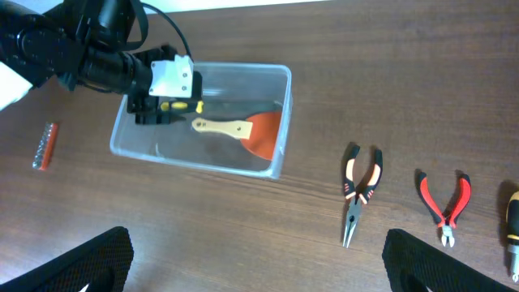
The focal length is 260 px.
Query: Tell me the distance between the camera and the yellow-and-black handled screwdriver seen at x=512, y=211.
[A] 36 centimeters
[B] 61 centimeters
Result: [A] 36 centimeters
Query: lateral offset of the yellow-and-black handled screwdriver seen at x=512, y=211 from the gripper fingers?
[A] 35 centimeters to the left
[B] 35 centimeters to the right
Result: [B] 35 centimeters to the right
